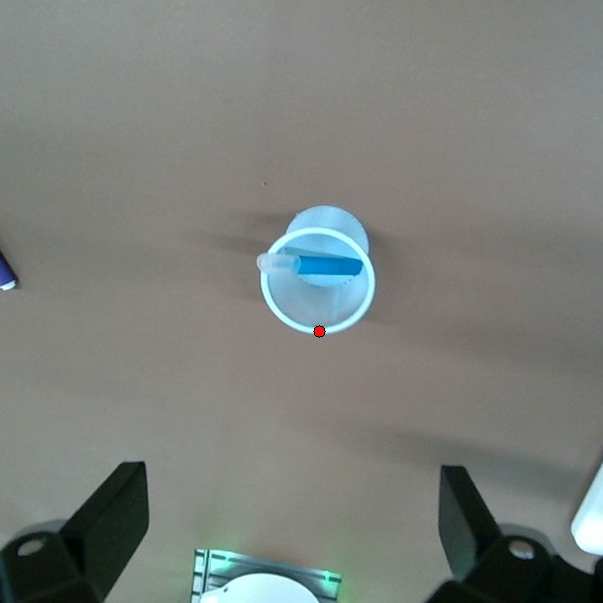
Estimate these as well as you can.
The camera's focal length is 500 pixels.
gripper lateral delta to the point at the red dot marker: Right 0.004 m.
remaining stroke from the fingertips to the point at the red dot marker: 0.252 m.
